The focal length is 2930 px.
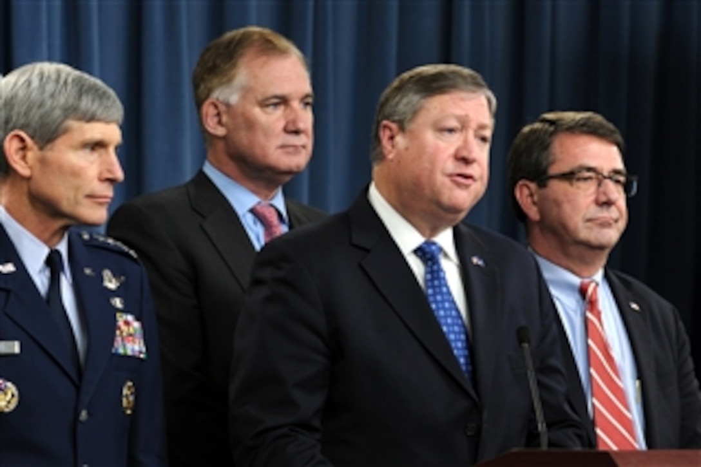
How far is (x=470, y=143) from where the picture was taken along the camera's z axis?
621 centimetres

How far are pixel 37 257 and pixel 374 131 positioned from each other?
1.15m

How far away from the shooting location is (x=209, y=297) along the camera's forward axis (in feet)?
21.6

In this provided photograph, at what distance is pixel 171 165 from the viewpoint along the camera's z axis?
30.3 ft

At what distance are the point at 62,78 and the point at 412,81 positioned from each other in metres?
0.94

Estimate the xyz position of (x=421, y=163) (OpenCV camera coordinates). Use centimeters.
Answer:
(15, -15, 623)

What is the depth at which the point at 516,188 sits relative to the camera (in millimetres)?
8195

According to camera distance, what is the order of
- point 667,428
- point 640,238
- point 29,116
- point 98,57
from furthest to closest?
point 640,238 > point 98,57 > point 667,428 > point 29,116

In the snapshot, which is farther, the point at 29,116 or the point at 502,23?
the point at 502,23

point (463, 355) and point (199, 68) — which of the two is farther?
point (199, 68)

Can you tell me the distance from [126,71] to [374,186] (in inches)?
116

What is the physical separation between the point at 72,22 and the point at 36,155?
3.40 meters

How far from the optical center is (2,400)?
5344 millimetres

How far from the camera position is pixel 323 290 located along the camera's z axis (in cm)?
587

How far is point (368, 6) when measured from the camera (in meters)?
10.2

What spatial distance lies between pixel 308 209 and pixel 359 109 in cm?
255

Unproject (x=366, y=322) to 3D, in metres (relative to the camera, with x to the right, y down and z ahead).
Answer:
(0.03, 0.18, 5.87)

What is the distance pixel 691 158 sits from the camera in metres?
10.9

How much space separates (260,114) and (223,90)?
6.7 inches

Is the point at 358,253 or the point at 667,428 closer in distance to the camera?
the point at 358,253

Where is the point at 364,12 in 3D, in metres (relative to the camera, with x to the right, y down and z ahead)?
(0.05, -0.77, 10.21)

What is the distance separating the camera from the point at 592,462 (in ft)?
14.8

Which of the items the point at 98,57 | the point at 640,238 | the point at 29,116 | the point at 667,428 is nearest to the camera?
the point at 29,116
